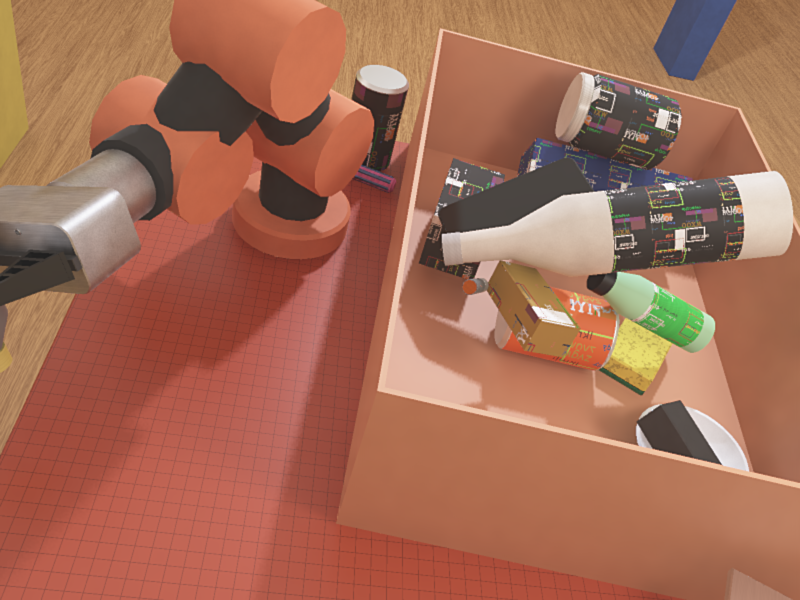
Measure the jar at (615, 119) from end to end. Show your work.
True span ≈ 14.0 cm
Opposite edges: (562, 102), (675, 139)
Span in pixels = √((675 − 562)² + (139 − 102)²) = 119 px
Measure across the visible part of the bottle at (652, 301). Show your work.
True span ≈ 4.1 cm
Opposite edges: (640, 324), (660, 288)
Span in pixels = √((660 − 640)² + (324 − 288)²) = 41 px
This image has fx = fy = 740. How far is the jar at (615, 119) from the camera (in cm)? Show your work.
Distance = focal length × true span ÷ span in pixels = 740 × 14.0 ÷ 119 = 87.1 cm
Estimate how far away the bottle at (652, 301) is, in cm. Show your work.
Distance = focal length × true span ÷ span in pixels = 740 × 4.1 ÷ 41 = 74.0 cm
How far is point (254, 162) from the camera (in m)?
0.921
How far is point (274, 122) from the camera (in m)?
0.681
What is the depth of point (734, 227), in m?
0.633
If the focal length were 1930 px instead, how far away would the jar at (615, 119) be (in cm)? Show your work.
Distance = focal length × true span ÷ span in pixels = 1930 × 14.0 ÷ 119 = 227.1 cm
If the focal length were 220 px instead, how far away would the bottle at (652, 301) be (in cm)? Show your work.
Distance = focal length × true span ÷ span in pixels = 220 × 4.1 ÷ 41 = 22.0 cm
